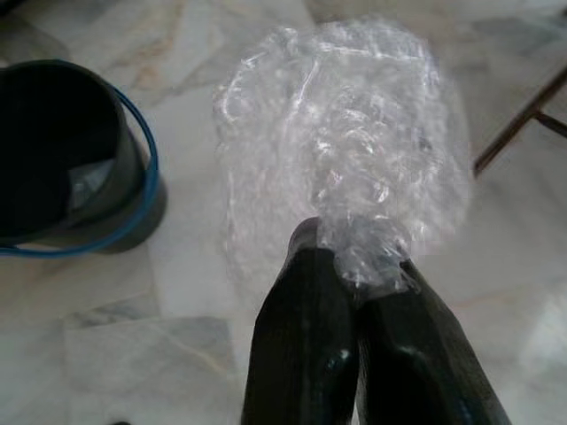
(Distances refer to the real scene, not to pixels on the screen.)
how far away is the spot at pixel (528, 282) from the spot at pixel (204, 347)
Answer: 67.9 cm
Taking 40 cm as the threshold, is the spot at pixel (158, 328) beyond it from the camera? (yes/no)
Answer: yes
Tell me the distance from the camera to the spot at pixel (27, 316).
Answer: 74.5 cm
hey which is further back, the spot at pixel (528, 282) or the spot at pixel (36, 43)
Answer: the spot at pixel (36, 43)
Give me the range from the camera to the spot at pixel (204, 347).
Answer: 67.5 cm
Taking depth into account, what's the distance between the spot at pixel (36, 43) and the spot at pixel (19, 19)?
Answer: 8.8 cm
